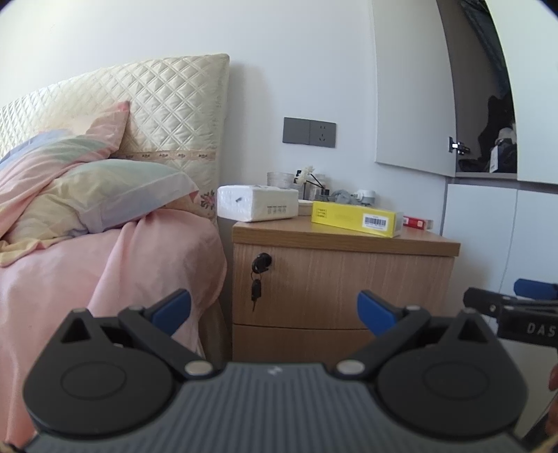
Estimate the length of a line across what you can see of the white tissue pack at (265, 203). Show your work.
Physical size ~ 15.5 cm
Edge pixels: (216, 203), (298, 203)
Apparent size = 298 - 216 = 82 px
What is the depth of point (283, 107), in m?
0.765
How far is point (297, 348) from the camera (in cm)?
42.2
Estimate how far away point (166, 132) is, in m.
0.629
